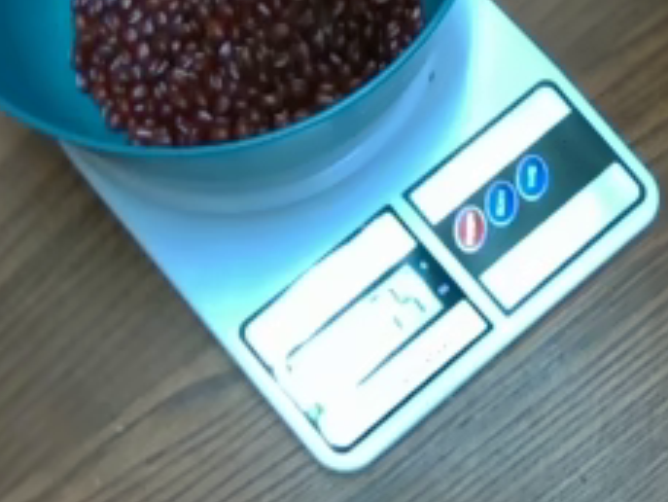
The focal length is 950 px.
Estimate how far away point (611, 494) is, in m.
0.327
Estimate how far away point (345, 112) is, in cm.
25.7
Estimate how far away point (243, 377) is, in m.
0.339
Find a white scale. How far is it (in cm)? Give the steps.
Position in the image: (363, 287)
Edge pixels: (201, 319), (535, 46)
Span in pixels = √((535 - 201)² + (319 - 46)²) = 431 px
Actual span ≈ 15.3 cm
Depth = focal length × actual span / span in pixels = 950 × 15.3 / 431 = 33.7 cm
